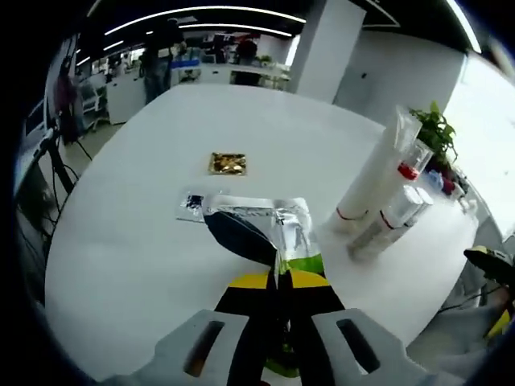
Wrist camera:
Prompt: Measure the width of the gold packet at 222,162 from the image. Reply in plain English.
Response: 0.065 metres wide.

Prompt: what depth is the gold packet at 222,162 at
Reply in plain English.
Response: Depth: 0.288 metres.

